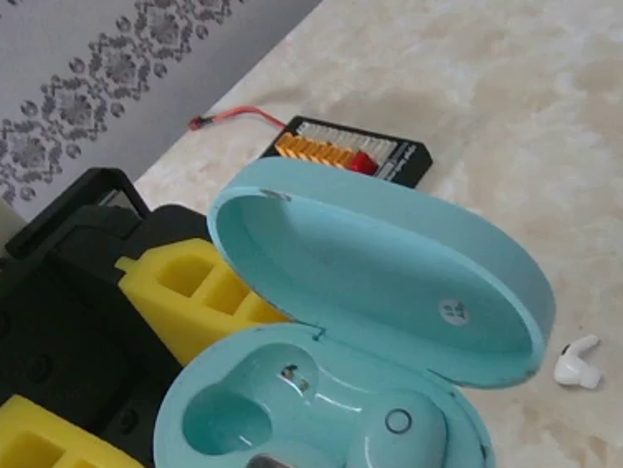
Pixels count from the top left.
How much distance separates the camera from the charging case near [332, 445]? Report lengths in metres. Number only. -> 0.104
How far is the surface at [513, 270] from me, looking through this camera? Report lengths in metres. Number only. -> 0.087
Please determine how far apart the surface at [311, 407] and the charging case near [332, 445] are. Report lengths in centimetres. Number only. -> 0.8
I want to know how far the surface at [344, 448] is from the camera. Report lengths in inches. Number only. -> 4.1
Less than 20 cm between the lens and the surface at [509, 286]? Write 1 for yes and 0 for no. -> 1
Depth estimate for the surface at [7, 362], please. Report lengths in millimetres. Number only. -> 143
